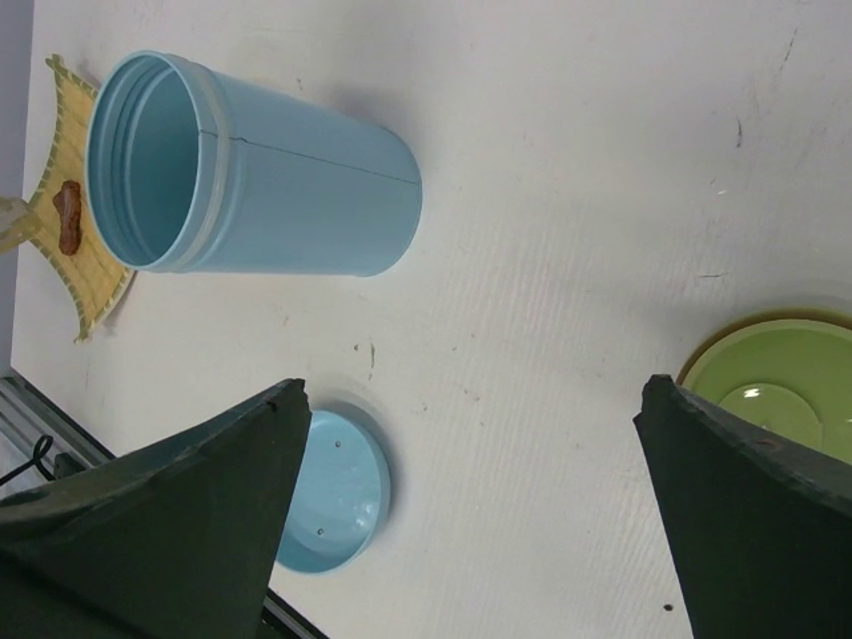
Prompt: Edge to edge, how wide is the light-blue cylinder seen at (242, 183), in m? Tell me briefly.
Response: Roughly 0.092 m.

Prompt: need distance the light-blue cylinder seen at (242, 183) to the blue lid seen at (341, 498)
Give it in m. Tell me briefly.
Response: That's roughly 0.245 m.

